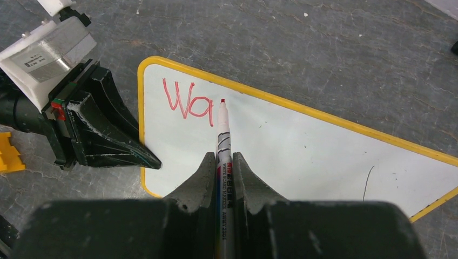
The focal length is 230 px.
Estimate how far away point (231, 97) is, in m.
0.202
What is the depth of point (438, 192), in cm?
20.7
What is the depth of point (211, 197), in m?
0.080
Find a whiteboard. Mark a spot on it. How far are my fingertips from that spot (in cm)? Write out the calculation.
Where the fingertips would meet: at (226, 157), depth ≈ 14.9 cm
Whiteboard: at (312, 153), depth ≈ 21.7 cm
Ahead = object depth - fingertip depth = 21.7 - 14.9 = 6.8 cm
Right of the fingertips ≈ 8.0 cm
Down from the fingertips ≈ 0.4 cm
Total distance = √(ahead² + right² + down²) = √(6.8² + 8.0² + 0.4²) = 10.5 cm
